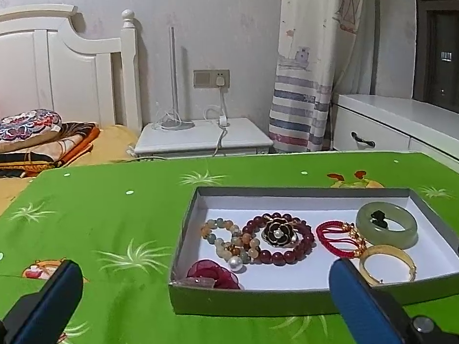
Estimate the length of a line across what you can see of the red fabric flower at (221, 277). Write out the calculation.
True size ≈ 4.3 cm
Edge pixels: (192, 265), (239, 285)
Size in pixels = √((239 - 192)² + (285 - 265)²) = 51 px
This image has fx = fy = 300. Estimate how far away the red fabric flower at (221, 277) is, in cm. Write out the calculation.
Depth = focal length · true size / size in pixels = 300 · 4.3 / 51 = 25.3 cm
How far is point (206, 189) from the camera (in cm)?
36.4
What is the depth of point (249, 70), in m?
1.406
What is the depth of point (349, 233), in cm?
30.5
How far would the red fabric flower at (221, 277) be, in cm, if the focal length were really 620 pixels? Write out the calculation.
Depth = focal length · true size / size in pixels = 620 · 4.3 / 51 = 52.3 cm
